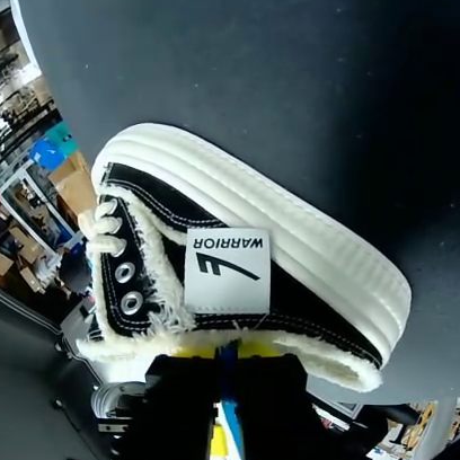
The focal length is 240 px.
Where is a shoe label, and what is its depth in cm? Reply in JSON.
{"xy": [226, 258], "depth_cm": 9.6}
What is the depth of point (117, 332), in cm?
8.8
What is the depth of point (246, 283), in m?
0.092
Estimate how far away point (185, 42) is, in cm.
7.8
